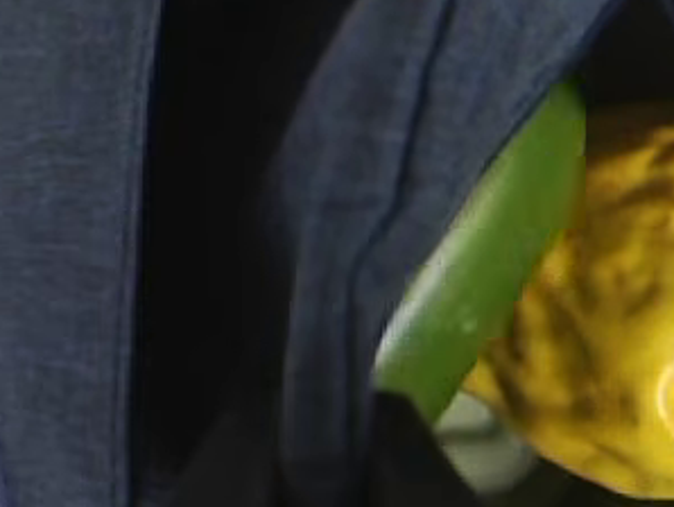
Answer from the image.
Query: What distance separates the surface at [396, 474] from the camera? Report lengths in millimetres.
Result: 100 millimetres.
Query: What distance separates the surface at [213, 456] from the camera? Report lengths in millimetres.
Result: 102 millimetres.
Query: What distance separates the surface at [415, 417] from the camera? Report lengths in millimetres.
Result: 112 millimetres.
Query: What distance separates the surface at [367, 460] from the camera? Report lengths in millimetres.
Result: 105 millimetres.
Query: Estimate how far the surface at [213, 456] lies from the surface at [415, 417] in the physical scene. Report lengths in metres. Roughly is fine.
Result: 0.02 metres.
